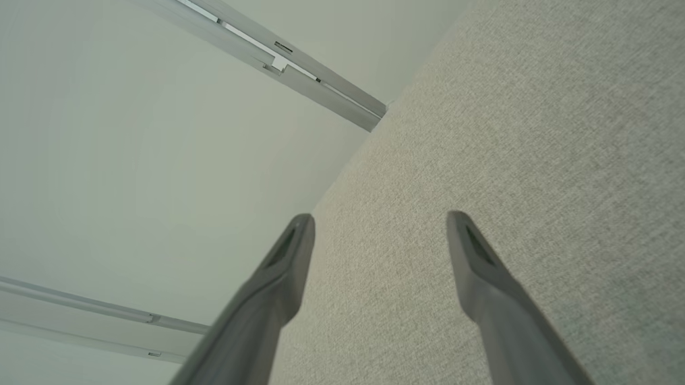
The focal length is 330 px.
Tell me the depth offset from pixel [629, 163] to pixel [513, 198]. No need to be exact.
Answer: About 2 inches further away.
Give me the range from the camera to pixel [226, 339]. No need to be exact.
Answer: Around 3 inches.
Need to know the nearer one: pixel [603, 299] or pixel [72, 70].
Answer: Pixel [603, 299] is nearer the lens.
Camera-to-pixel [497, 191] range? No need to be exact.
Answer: The camera is 7 inches from pixel [497, 191].
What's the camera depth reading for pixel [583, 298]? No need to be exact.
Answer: Around 5 inches.
